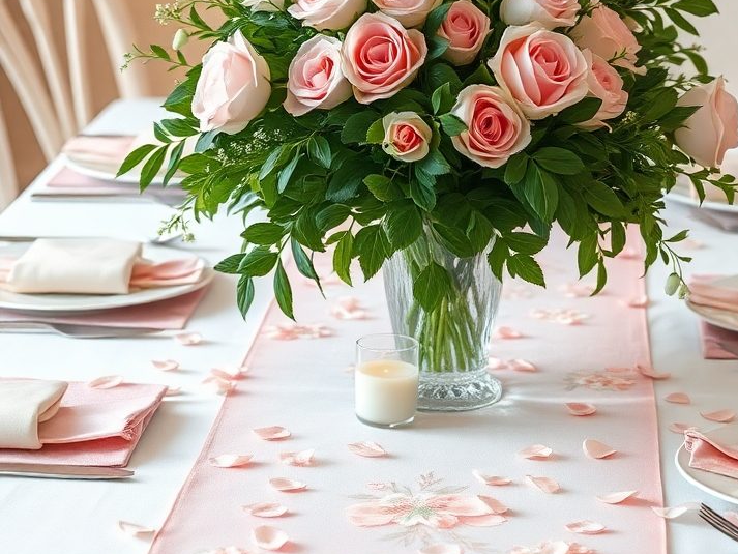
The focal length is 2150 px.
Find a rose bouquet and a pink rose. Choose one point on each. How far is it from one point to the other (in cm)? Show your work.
Rose bouquet: at (441, 82), depth ~ 155.6 cm
Pink rose: at (231, 86), depth ~ 155.7 cm
Gap in the image plane ~ 15.2 cm
Depth gap = 155.7 - 155.6 = 0.1 cm
Total distance = sqrt(gap in the image plane**2 + depth gap**2) = sqrt(15.2**2 + 0.1**2) = 15.2 cm
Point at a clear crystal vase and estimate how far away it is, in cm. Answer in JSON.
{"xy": [447, 325], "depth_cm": 170.3}
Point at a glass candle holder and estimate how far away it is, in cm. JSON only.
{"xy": [387, 379], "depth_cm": 164.9}
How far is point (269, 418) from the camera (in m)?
1.69
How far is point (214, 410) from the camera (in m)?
1.70
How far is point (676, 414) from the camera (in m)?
1.72
